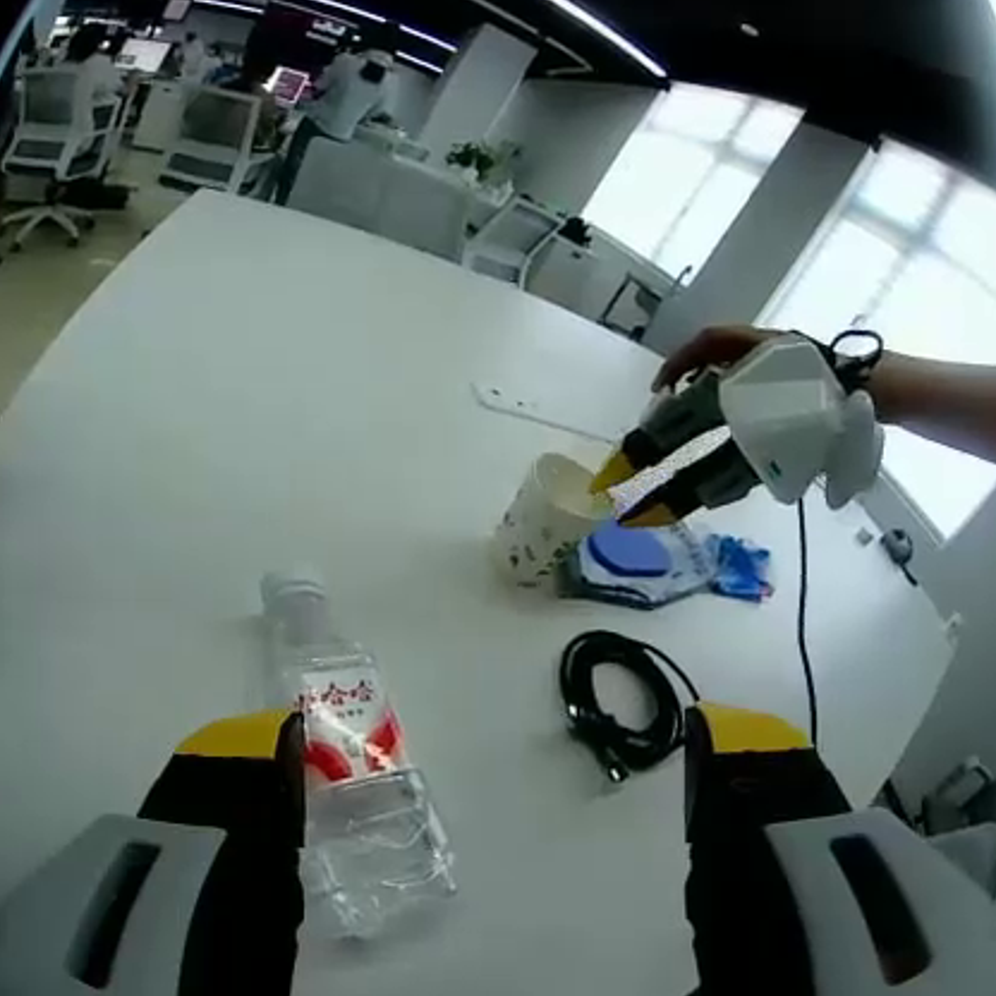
1. Which direction, as seen by the camera, would carry the bottle at (377,858) toward the paper cup rather than away from it: left or right?
right
2. Compared with the paper cup, does the bottle at (377,858) need the focus ring turned more toward infinity?
no
3. Starting at the paper cup and applying the offset to the bottle at (377,858) twice, on which side of the bottle at (377,858) do you land, right or left?
left
4. A caption banner slides in from one edge of the photo. From which edge, top or bottom, must it come to cover the bottle at (377,858) before the paper cup?
bottom
5. If a function returns true when its first argument is nearer the camera, does `check(the paper cup, the bottle at (377,858))` return true?
no
